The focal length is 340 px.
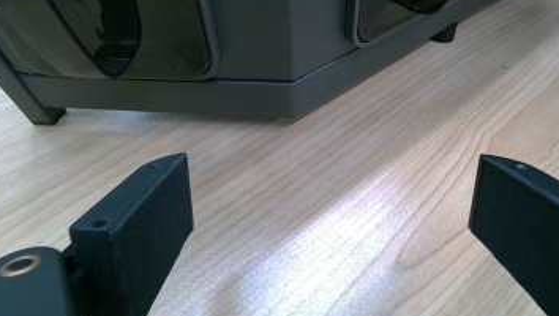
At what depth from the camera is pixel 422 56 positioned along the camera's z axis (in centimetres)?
24.0

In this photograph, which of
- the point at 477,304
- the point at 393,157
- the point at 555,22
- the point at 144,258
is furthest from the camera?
the point at 555,22

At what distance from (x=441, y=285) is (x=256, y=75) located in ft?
0.411

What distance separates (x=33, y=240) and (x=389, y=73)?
0.724 ft

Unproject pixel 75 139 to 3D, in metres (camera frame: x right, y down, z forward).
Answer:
(-0.121, -0.011, 0.210)

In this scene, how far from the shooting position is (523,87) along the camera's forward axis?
8.19 inches

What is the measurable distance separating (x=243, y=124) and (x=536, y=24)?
0.812ft

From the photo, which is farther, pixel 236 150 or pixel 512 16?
pixel 512 16

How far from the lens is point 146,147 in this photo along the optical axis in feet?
0.657

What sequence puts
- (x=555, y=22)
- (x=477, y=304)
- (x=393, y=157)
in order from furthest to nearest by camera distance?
1. (x=555, y=22)
2. (x=393, y=157)
3. (x=477, y=304)

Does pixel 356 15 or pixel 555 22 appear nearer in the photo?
pixel 356 15

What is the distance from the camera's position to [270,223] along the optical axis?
0.159 m

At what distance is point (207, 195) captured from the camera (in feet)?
0.567

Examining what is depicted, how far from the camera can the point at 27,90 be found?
200 millimetres

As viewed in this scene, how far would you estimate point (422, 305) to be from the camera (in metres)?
0.129

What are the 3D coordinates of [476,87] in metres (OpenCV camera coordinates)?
(0.127, -0.045, 0.212)

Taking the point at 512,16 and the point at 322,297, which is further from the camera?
the point at 512,16

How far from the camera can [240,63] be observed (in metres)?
0.168

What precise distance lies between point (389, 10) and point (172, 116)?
142 millimetres

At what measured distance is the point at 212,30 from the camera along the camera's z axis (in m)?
0.152

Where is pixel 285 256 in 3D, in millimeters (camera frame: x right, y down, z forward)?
(3, 42, 147)

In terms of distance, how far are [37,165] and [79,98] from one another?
0.142 ft

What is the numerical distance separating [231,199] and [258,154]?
0.032 metres
